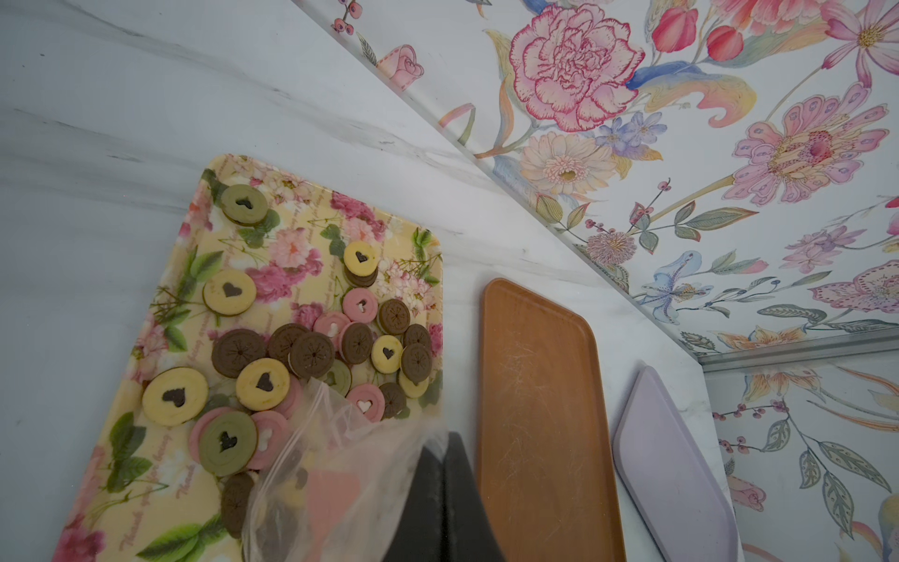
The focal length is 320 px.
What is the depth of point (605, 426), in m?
0.414
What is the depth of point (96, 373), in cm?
17.4
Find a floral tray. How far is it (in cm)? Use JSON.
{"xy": [145, 512], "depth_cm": 16.6}
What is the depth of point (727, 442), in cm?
69.3
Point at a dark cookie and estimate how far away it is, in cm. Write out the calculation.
Position in the image: (239, 348)
Edges: (224, 334), (247, 364)
Size in the image = √((247 - 224)² + (364 - 334)²) = 38 px
Actual size ≈ 2.4 cm
Depth = focal length × actual size / size in the image = 320 × 2.4 / 38 = 20.2 cm
